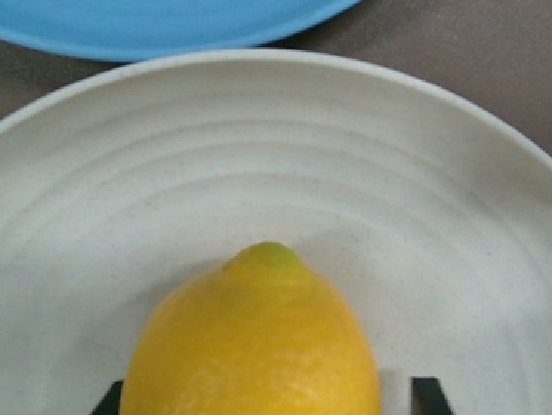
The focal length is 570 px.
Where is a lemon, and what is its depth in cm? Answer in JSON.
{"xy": [252, 408], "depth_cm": 11.1}
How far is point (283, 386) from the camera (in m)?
0.114
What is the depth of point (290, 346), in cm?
11.8
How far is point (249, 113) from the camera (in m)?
0.141
